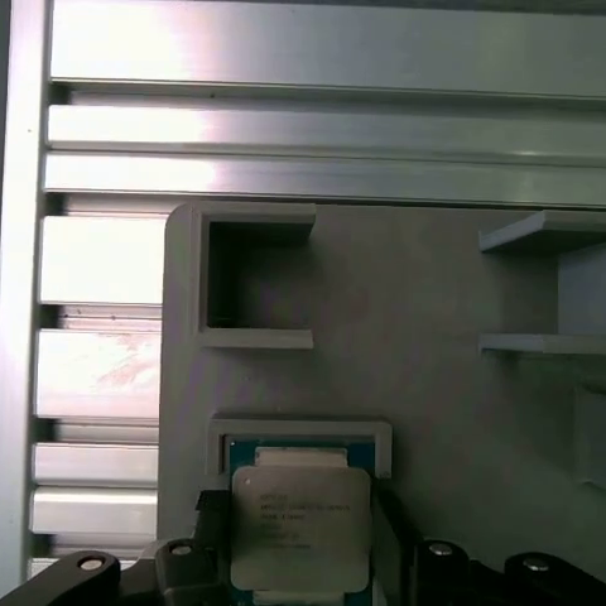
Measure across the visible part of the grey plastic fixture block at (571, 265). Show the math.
Real size ≈ 3.8 cm
Edges: (571, 212), (571, 354)
Apparent size = 354 - 212 = 142 px
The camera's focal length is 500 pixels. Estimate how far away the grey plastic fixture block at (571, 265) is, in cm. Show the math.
Distance = focal length * real size / apparent size = 500 * 3.8 / 142 = 13.4 cm
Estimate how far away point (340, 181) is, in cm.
17.8
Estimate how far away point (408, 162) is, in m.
0.178
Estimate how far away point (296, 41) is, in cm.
17.9
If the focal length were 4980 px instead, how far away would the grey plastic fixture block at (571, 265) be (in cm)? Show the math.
Distance = focal length * real size / apparent size = 4980 * 3.8 / 142 = 133.3 cm
